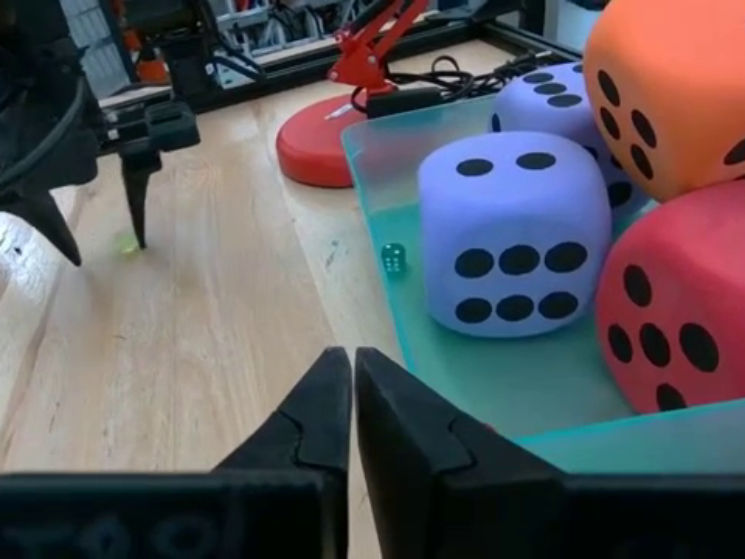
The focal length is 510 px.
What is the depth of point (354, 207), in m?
0.39
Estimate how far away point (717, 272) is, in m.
0.16
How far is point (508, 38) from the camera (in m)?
0.57
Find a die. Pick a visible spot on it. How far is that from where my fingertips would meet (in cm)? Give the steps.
Where the fingertips would meet: pixel (349, 370), depth ≈ 10.9 cm
Die: pixel (511, 193), depth ≈ 21.7 cm
Ahead = object depth - fingertip depth = 21.7 - 10.9 = 10.8 cm
Right of the fingertips ≈ 8.0 cm
Down from the fingertips ≈ -5.7 cm
Distance = √(ahead² + right² + down²) = √(10.8² + 8.0² + (-5.7)²) = 14.6 cm
